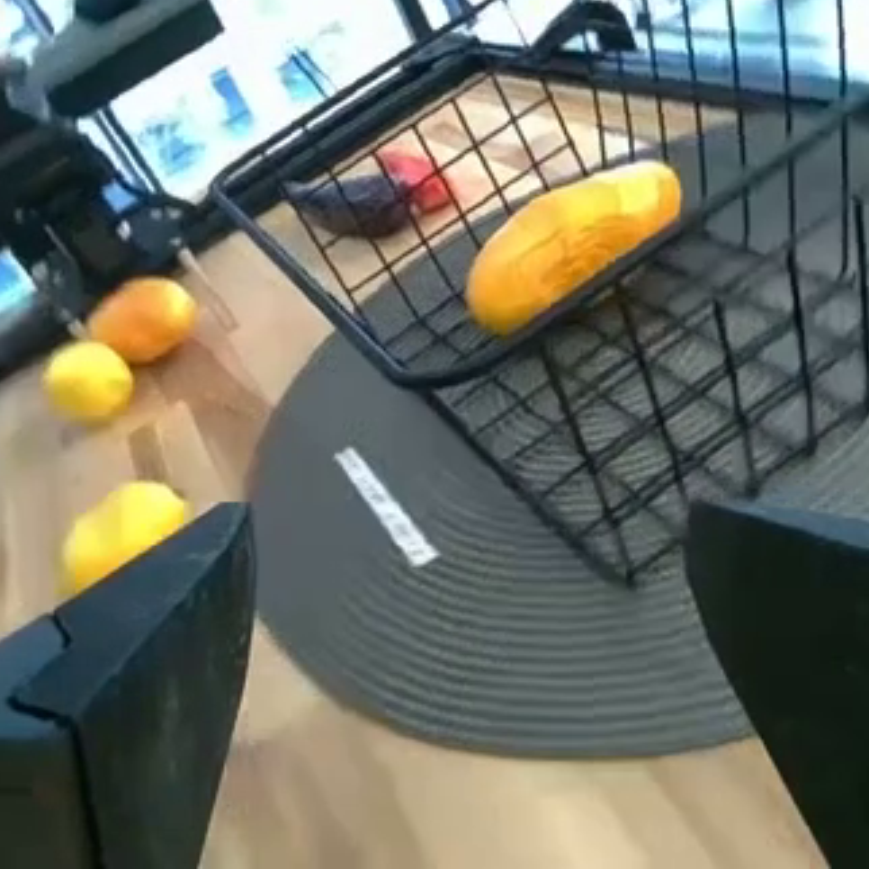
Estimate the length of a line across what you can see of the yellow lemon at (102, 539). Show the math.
Physical size ~ 5.9 cm
Opposite edges: (62, 566), (174, 491)
Apparent size = sqrt((174 - 62)**2 + (566 - 491)**2) = 135 px
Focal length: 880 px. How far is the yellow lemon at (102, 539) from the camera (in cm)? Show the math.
Depth = focal length * physical size / apparent size = 880 * 5.9 / 135 = 38.5 cm
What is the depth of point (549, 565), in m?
0.320
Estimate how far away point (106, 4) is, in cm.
113.3
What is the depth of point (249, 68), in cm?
382.2
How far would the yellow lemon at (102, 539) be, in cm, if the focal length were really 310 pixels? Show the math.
Depth = focal length * physical size / apparent size = 310 * 5.9 / 135 = 13.5 cm
